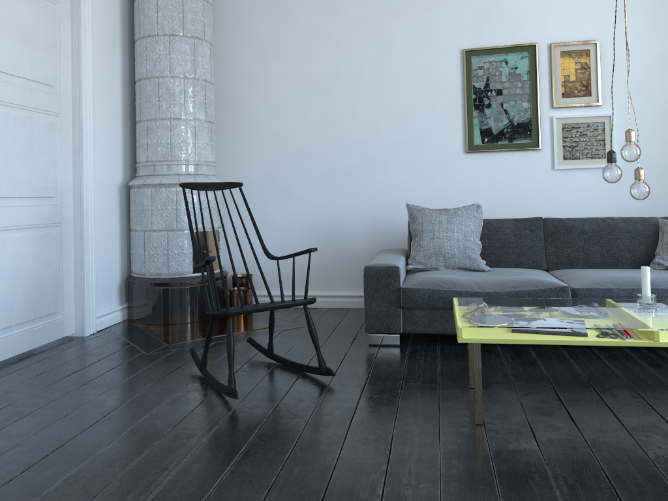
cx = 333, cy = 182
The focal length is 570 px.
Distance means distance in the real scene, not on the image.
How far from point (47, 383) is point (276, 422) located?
1323 millimetres

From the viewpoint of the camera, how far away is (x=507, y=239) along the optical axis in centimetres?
402

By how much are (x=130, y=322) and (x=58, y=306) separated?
2.14ft

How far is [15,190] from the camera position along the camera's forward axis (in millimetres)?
3366

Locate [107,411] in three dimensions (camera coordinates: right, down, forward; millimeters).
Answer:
(-975, 989, 2477)

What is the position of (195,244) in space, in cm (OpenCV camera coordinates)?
(-73, 33, 304)

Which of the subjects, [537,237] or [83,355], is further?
[537,237]

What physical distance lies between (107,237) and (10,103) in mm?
1233

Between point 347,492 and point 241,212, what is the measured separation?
3232mm

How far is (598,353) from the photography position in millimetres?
3174

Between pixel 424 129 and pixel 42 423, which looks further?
pixel 424 129

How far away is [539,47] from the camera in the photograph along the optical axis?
4407 millimetres

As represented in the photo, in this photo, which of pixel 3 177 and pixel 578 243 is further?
pixel 578 243

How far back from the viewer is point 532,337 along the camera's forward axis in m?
2.16

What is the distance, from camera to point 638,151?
89.8 inches

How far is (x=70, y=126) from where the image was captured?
153 inches

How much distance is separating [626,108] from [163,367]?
3668 mm

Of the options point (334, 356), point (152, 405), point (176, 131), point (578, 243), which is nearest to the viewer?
point (152, 405)

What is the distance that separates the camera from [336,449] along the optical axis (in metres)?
2.05

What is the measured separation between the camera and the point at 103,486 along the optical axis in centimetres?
183

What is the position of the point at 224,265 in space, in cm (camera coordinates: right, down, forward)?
(-92, 70, 482)

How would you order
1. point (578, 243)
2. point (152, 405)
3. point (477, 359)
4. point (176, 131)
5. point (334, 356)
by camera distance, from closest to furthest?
point (477, 359) < point (152, 405) < point (334, 356) < point (578, 243) < point (176, 131)

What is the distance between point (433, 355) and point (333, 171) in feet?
6.21
